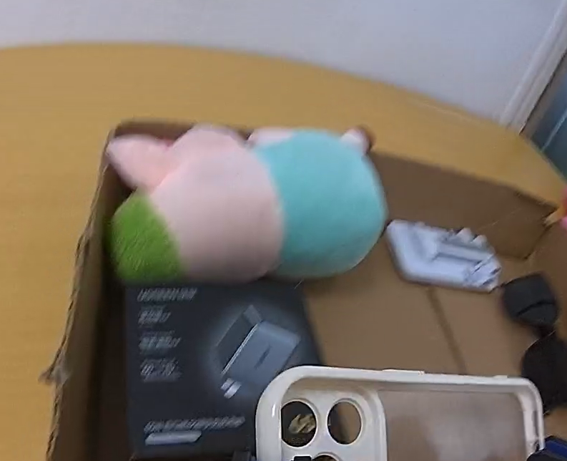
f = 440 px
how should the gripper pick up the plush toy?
Close gently around the middle of its body, since it looks soft and will squash under the grip.
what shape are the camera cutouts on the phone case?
They're round holes.
Estimate the camera's range to the spot at (x=476, y=368). (in cm) Leave out the unit.
30.4
What distance separates the black product box at (x=213, y=356) from the camera in cm? Leave out the unit.
19.9
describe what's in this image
An open cardboard box on a wooden-looking table holds a pink and teal plush toy, a black product box, a white-rimmed clear phone case, a pale grey-white object and some dark items at the right.
